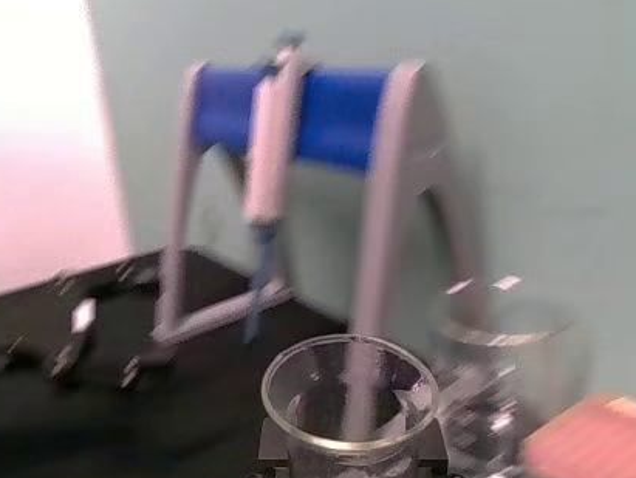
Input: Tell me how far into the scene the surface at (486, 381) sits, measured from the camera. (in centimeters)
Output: ~37.6 centimeters
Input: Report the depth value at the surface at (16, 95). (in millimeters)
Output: ~991 millimeters
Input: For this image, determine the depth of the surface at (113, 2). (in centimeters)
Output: ~92.6 centimeters
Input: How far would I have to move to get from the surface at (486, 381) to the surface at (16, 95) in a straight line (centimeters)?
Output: ~91.5 centimeters
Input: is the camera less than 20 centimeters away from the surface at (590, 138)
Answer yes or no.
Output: no
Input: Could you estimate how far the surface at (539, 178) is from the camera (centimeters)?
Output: ~42.5 centimeters
